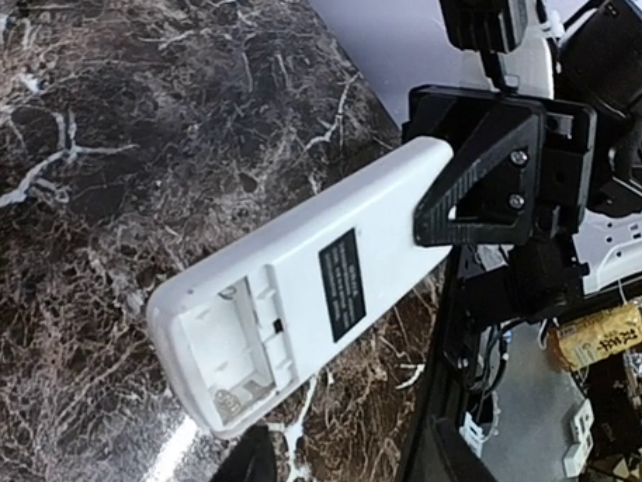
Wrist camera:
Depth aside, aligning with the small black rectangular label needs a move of 0.2 centimetres to the left and 0.6 centimetres up.
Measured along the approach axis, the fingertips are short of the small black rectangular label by 6.1 centimetres.
